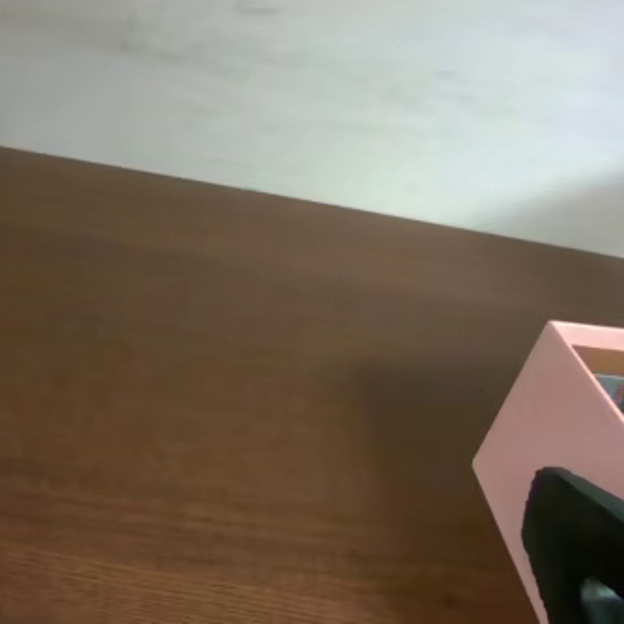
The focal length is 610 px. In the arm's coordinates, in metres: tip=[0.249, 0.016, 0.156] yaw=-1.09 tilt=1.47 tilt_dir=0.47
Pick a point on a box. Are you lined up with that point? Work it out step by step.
Box: pixel (563, 428)
Going straight down, the gripper lands: below the picture
Offset right in the picture ≈ 0.162 m
Offset up in the picture ≈ 0.135 m
Picture right, in the arm's axes = (cos(yaw), sin(yaw)) = (cos(-1.09), sin(-1.09)) = (0.462, -0.887)
Picture up, in the arm's axes = (-sin(yaw), cos(yaw)) = (0.887, 0.462)
Move = offset right × picture right + offset up × picture up = 0.162 × (0.462, -0.887) + 0.135 × (0.887, 0.462) = (0.195, -0.081) m
Target = tip + move = (0.249, 0.016) + (0.195, -0.081) = (0.444, -0.065) m
Distance to move = √(0.195² + (-0.081)²) = 0.211 m
Lined up (within 0.02 m)? 0.211 ≥ 0.02, so no
